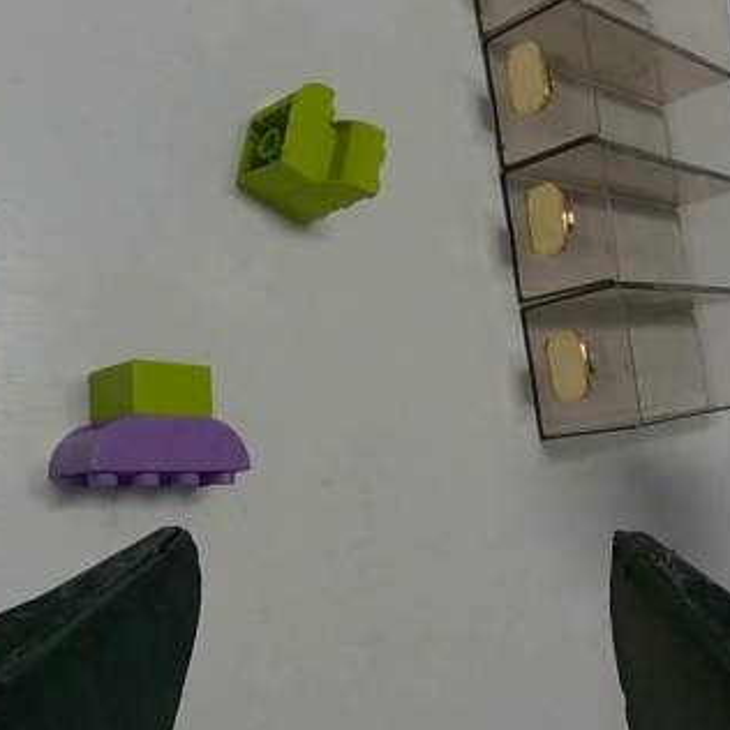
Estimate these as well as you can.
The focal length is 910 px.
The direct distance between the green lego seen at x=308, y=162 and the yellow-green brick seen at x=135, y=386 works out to 128 millimeters.
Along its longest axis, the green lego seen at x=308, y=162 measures 65 millimeters.
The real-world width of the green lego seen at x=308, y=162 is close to 45 millimeters.
